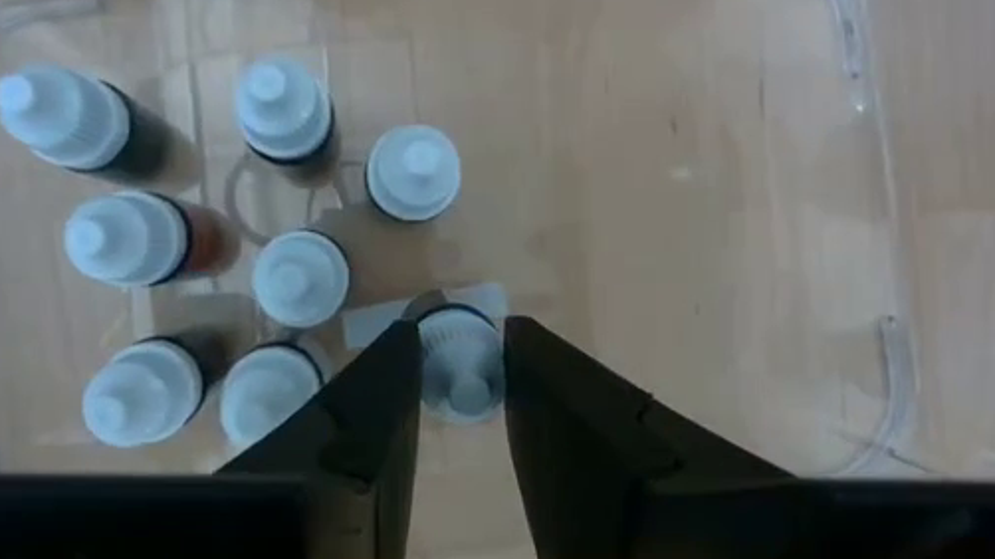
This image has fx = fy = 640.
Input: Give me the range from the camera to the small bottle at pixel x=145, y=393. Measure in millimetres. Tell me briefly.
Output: Relative to the camera, the small bottle at pixel x=145, y=393 sits at a depth of 104mm.
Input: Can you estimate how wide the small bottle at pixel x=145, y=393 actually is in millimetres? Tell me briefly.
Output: For the small bottle at pixel x=145, y=393, the width is 19mm.
